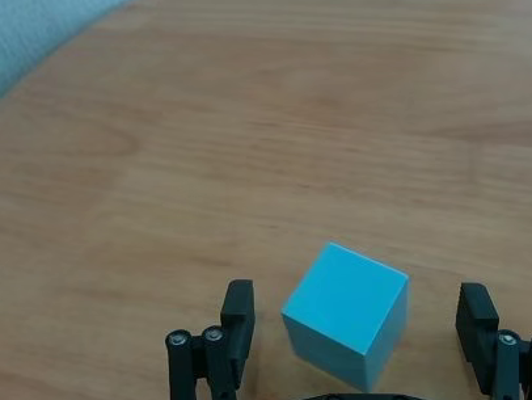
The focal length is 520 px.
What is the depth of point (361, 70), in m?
0.297
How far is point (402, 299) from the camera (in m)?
0.166
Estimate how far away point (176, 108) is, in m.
0.289
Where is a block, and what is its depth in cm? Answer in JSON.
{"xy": [346, 314], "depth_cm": 15.6}
